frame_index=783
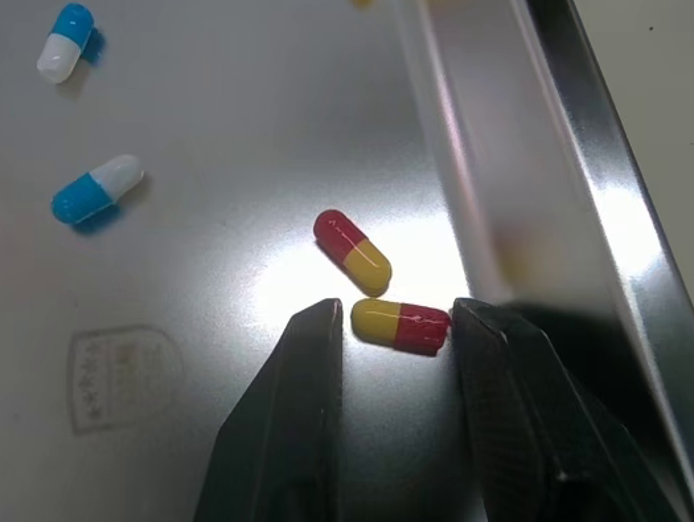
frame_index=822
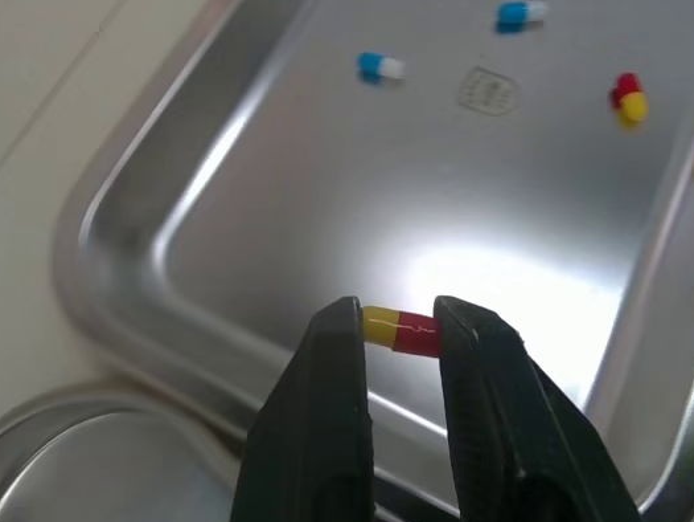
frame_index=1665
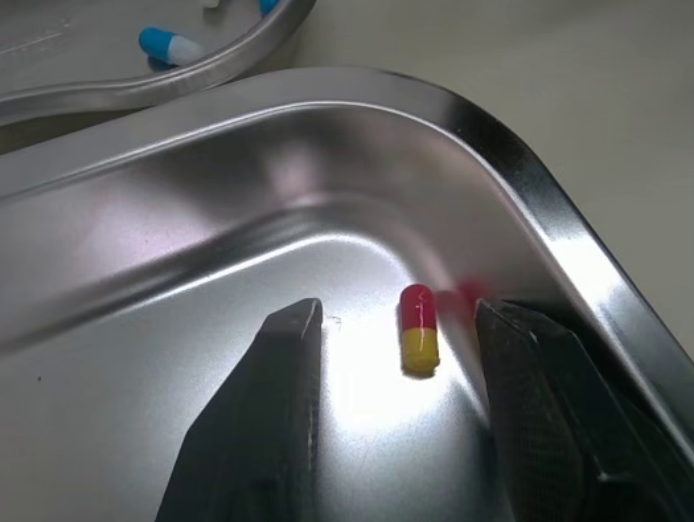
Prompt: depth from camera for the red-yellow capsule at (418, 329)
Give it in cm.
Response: 10.6

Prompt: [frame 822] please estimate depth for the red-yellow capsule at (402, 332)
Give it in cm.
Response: 9.3

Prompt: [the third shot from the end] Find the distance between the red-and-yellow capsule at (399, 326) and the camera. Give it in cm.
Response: 10.1

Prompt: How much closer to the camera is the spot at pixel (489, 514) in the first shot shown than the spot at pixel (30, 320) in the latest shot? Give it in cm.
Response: 3.8

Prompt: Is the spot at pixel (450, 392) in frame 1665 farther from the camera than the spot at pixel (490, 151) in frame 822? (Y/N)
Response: N

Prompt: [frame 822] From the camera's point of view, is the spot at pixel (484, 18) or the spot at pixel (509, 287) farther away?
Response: spot at pixel (484, 18)

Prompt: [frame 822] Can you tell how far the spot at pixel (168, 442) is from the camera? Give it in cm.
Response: 16.4

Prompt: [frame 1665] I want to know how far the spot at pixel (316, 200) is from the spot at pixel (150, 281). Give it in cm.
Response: 4.2

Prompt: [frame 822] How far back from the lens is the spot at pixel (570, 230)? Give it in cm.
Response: 18.3

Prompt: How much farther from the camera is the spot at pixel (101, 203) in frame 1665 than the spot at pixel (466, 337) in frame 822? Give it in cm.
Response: 2.4

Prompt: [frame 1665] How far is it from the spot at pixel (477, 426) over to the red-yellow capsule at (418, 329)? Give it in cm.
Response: 2.2

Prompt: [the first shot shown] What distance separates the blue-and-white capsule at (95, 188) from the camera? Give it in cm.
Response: 11.1

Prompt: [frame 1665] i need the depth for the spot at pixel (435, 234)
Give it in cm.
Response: 11.5

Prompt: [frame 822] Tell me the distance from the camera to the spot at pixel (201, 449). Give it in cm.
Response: 15.0

